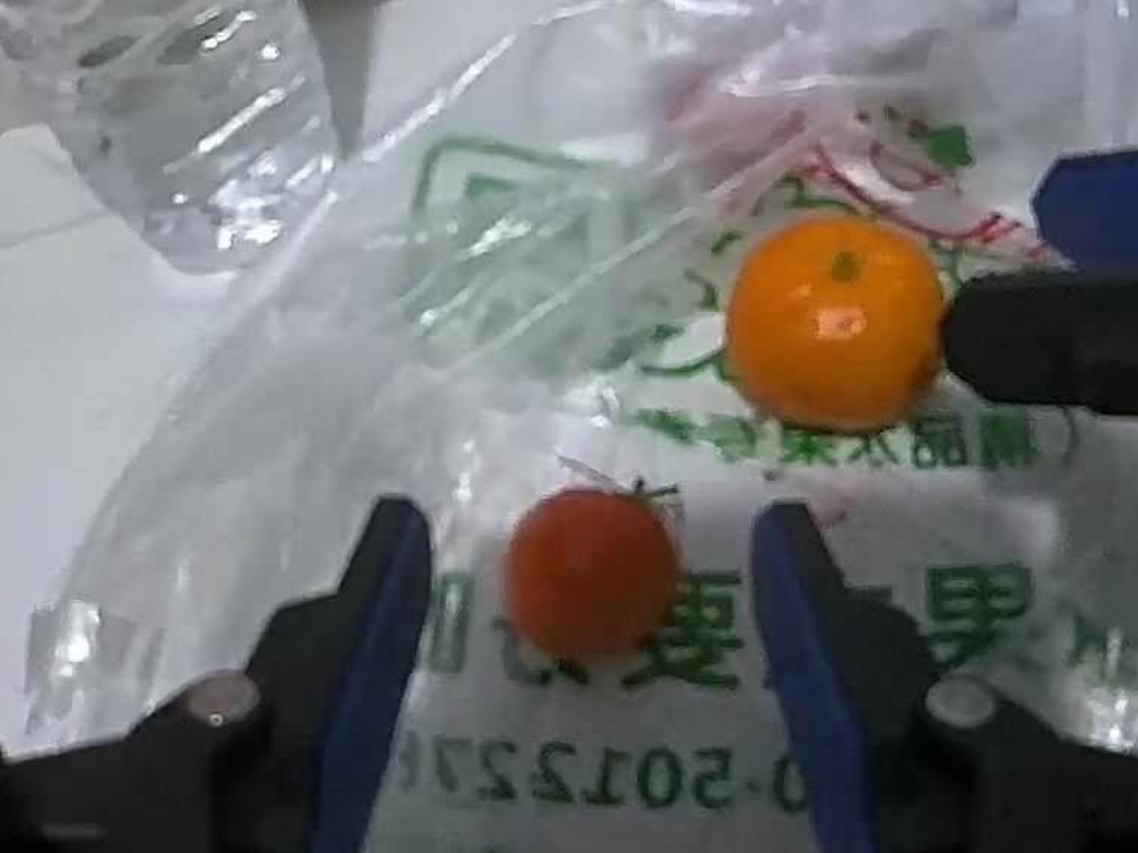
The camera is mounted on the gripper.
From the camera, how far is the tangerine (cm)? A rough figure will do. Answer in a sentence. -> Judging by eye, the tangerine is 15 cm from the camera.
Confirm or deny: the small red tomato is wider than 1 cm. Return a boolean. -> true
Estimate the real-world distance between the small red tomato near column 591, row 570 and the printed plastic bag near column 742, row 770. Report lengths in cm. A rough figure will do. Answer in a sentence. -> Measured point to point, the small red tomato and the printed plastic bag are 4 cm apart.
